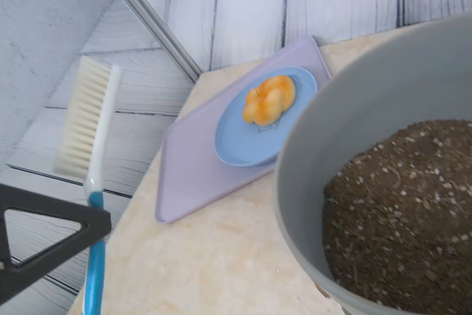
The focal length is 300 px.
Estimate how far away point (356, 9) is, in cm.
48.5
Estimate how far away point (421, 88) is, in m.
0.23
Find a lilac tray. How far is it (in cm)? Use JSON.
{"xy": [196, 177], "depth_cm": 55.6}
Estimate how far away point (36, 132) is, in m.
0.59
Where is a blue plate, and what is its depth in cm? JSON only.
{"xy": [250, 144], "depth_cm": 50.7}
